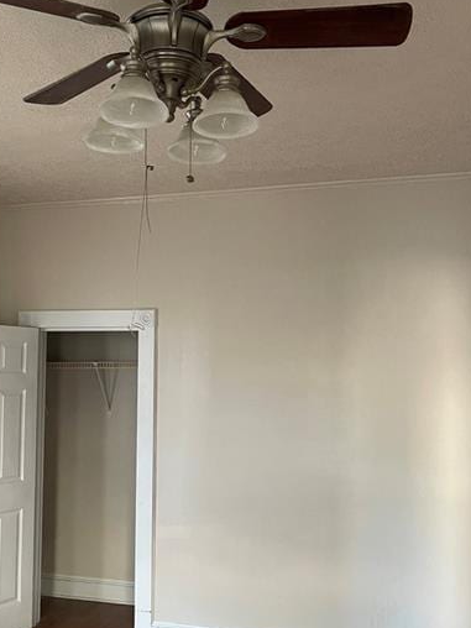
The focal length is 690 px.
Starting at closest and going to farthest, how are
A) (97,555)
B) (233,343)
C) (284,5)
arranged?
(284,5) < (233,343) < (97,555)

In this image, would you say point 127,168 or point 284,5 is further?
point 127,168

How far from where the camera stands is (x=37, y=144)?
10.8 ft

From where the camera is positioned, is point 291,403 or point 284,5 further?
point 291,403

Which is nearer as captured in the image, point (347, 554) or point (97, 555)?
point (347, 554)

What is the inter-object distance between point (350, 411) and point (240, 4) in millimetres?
2404

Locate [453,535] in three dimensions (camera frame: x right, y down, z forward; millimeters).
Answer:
(1150, 1177, 3694)

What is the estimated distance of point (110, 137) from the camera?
1867 millimetres

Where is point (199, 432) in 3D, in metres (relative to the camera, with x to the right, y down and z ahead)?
(-0.21, 0.70, 4.08)

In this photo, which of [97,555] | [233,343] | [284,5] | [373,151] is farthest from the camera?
[97,555]

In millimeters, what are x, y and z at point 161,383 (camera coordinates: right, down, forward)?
(-451, 425, 4173)

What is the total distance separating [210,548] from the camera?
4.00 meters

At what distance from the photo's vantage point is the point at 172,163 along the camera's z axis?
3.66m

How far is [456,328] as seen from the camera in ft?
12.4

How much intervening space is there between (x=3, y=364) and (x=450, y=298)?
2608 mm

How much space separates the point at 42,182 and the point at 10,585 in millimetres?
2408

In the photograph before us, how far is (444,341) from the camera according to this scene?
3798 mm

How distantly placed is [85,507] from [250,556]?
1531mm

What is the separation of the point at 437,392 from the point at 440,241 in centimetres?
82

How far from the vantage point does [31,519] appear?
13.9ft

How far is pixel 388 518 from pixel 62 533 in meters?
2.45

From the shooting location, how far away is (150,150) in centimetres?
342

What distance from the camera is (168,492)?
13.4 feet
